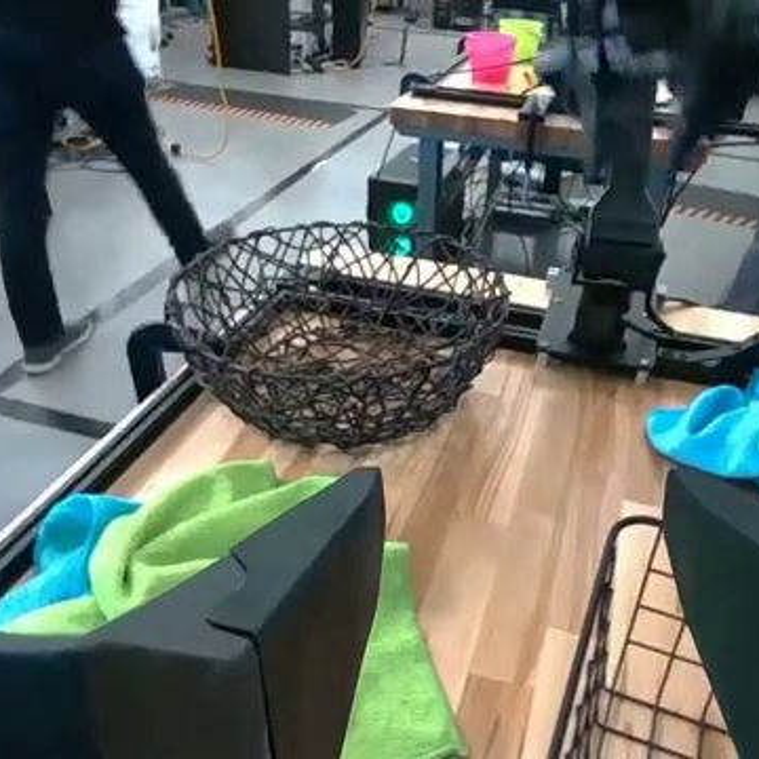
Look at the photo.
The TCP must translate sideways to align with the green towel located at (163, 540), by 20.2 centimeters to the left.
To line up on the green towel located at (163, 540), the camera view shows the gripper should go down.
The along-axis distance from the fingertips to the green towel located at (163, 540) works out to 26.8 centimeters.
